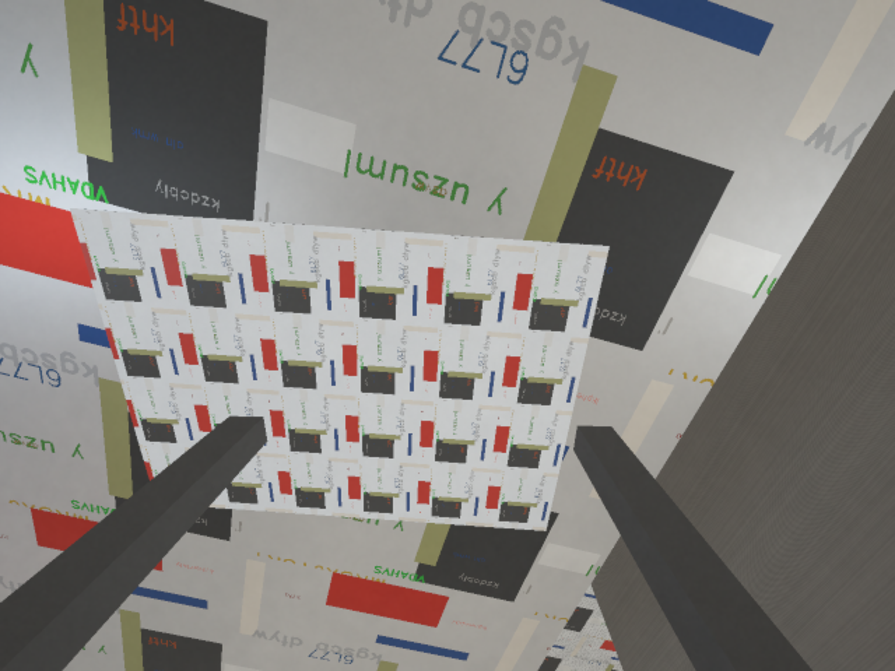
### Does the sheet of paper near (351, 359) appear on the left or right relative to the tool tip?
Left.

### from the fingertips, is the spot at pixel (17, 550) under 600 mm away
Yes.

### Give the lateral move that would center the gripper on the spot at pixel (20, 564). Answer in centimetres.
35.1 cm left.

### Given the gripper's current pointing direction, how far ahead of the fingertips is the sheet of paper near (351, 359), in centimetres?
8.9 cm.

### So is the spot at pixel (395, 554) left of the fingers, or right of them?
Left.

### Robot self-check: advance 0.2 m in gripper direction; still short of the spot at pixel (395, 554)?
No.

